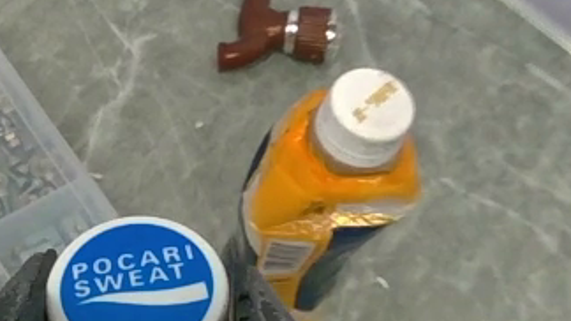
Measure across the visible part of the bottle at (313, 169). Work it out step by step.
Real size ≈ 5.7 cm
Edge pixels: (270, 131), (381, 229)
Size in pixels = √((381 − 270)² + (229 − 131)²) = 148 px
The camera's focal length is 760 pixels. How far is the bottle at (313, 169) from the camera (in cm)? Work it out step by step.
Depth = focal length × real size / size in pixels = 760 × 5.7 / 148 = 29.3 cm
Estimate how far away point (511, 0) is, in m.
0.594
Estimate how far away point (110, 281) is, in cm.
12.1
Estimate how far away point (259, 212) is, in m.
0.294
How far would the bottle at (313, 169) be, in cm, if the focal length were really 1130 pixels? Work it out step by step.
Depth = focal length × real size / size in pixels = 1130 × 5.7 / 148 = 43.5 cm
